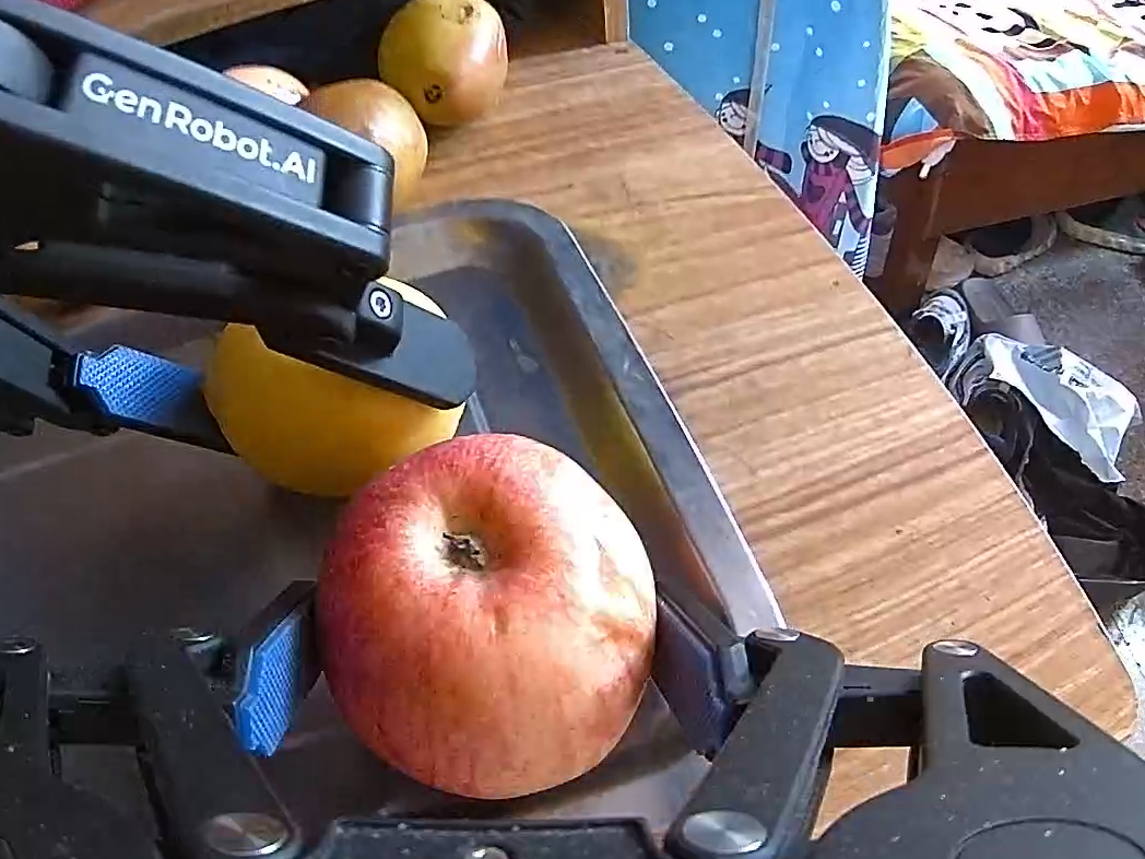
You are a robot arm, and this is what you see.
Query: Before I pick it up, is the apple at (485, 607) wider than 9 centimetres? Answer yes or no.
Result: no
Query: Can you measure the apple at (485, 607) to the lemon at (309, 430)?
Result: 7.6 centimetres
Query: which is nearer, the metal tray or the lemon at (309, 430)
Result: the lemon
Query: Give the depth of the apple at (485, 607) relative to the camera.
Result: 11.5 centimetres
